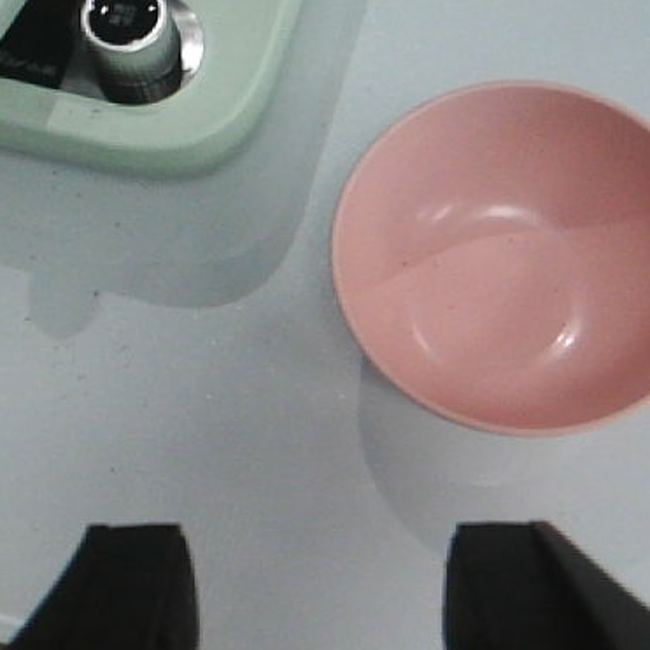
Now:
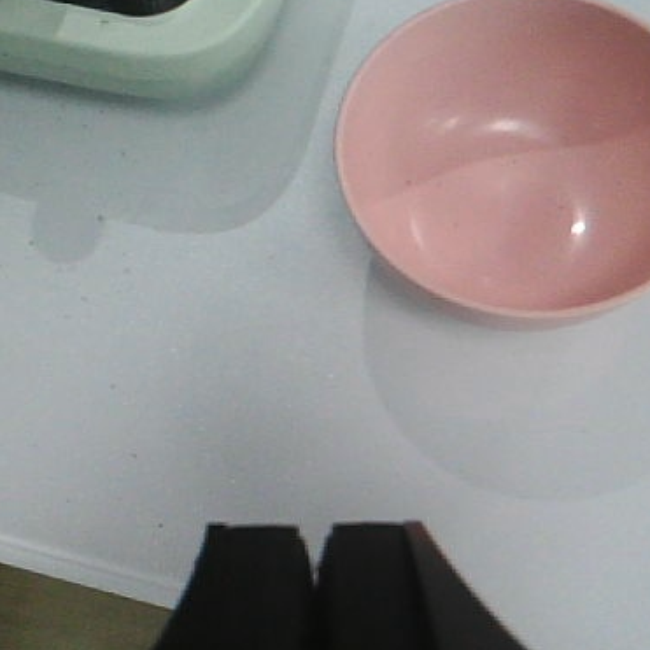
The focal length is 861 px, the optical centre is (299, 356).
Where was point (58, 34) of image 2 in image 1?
[49, 122]
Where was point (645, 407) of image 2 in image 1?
[634, 496]
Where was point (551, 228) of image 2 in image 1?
[547, 314]
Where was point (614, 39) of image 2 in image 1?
[612, 130]
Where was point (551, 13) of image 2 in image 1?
[549, 99]
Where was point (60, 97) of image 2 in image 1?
[53, 162]
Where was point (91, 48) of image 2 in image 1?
[84, 137]
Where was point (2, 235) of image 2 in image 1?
out of view
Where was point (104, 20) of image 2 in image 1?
[95, 108]
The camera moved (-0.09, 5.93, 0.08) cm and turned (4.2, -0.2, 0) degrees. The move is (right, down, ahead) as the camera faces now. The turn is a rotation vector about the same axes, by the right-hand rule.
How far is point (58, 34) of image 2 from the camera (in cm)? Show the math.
In image 1: (49, 122)
Lens distortion: small
With the camera's turn undone = (49, 122) rotated by (-4.2, 0.2, 0) degrees = (56, 189)
Shift in y = 189 - 34 = 155 px
Pixels from centre = 189 - 356 = -167 px
Depth = (focal length * move down - pixels from centre * move ahead) / shift = (861 * 5.93 - (-167) * 0.08) / 155 = (5105.73 - (-13.36)) / 155 = 5119.09 / 155 = 33.0 cm
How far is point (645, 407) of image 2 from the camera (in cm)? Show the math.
In image 1: (634, 496)
Lens distortion: small
With the camera's turn undone = (634, 496) rotated by (-4.2, 0.2, 0) degrees = (642, 562)
Shift in y = 562 - 407 = 155 px
Pixels from centre = 562 - 356 = 206 px
Depth = (focal length * move down - pixels from centre * move ahead) / shift = (861 * 5.93 - 206 * 0.08) / 155 = (5105.73 - 16.48) / 155 = 5089.25 / 155 = 32.8 cm
